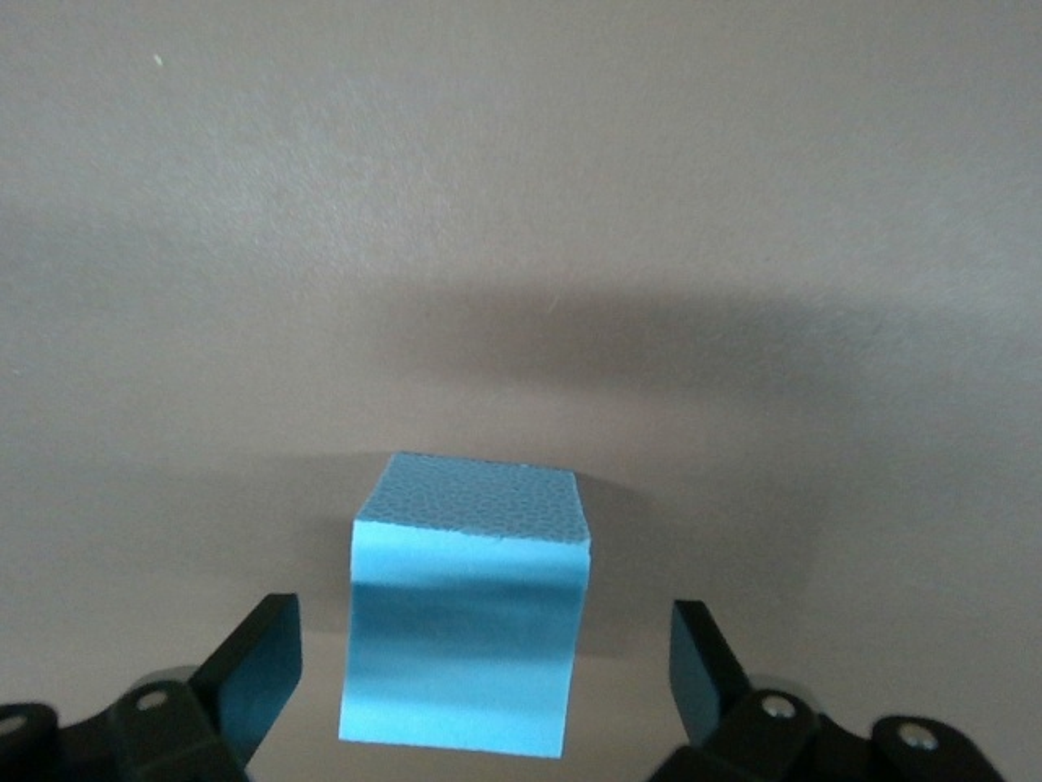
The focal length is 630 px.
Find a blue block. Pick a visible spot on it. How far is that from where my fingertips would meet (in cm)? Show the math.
Where the fingertips would meet: pixel (486, 636), depth ≈ 16.4 cm
Blue block: pixel (468, 549), depth ≈ 14.5 cm
Forward = object depth - fingertip depth = 14.5 - 16.4 = -1.9 cm
Right of the fingertips ≈ -0.3 cm
Down from the fingertips ≈ -2.7 cm
Distance = sqrt(forward^2 + right^2 + down^2) = sqrt((-1.9)^2 + (-0.3)^2 + (-2.7)^2) = 3.3 cm
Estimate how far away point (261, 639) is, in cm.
13.1
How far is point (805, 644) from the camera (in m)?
0.22
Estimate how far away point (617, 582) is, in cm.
21.0
